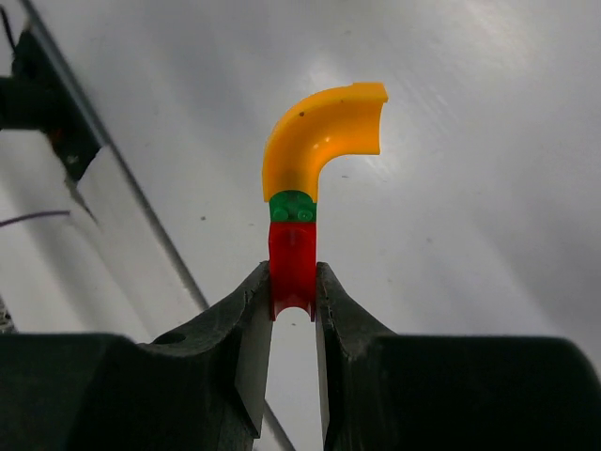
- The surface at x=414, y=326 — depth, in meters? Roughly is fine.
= 0.28
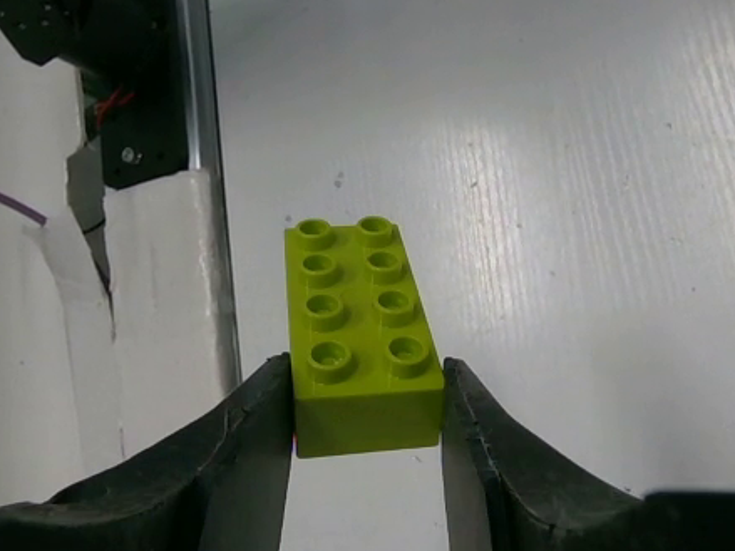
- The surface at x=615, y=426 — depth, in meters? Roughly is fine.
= 0.30
